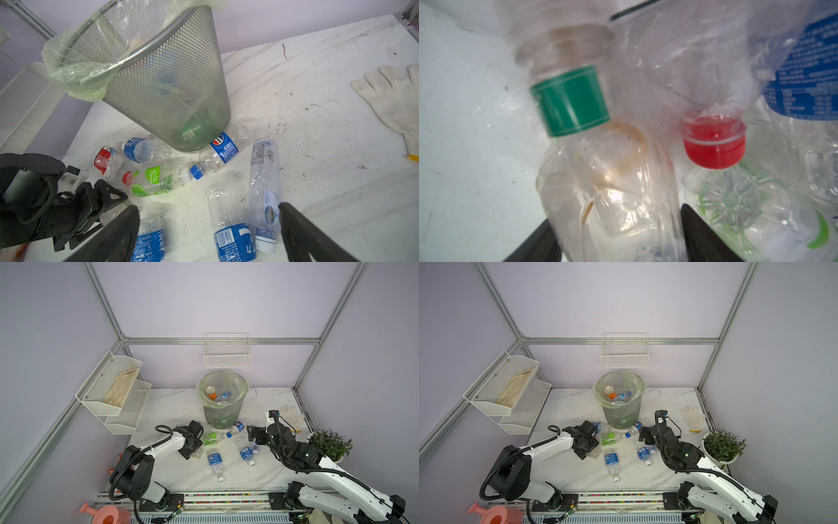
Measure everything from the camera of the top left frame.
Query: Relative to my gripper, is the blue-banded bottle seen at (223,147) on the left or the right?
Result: Right
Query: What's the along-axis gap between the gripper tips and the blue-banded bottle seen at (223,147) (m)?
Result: 0.204 m
